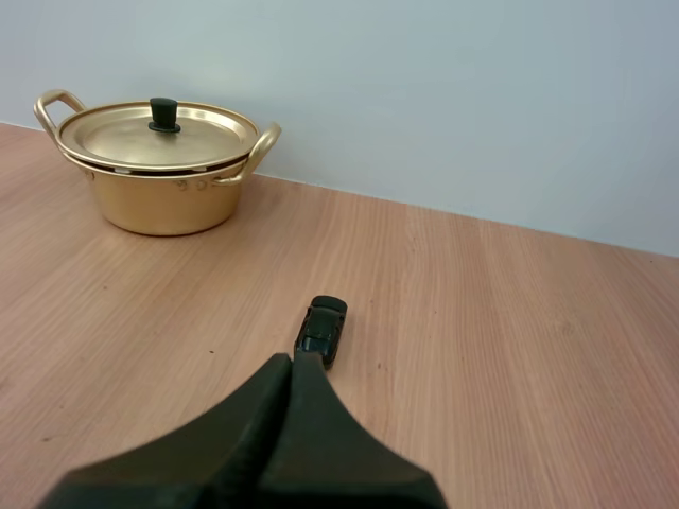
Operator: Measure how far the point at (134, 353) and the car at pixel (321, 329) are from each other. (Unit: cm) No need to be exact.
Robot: around 12 cm
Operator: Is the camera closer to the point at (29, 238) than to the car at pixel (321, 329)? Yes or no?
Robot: no
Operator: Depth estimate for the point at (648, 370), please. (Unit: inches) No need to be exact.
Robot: around 12 in
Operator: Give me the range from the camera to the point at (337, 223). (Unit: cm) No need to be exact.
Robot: around 43 cm
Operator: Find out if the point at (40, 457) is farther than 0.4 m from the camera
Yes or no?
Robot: no
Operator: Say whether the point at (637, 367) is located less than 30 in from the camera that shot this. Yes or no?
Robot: yes
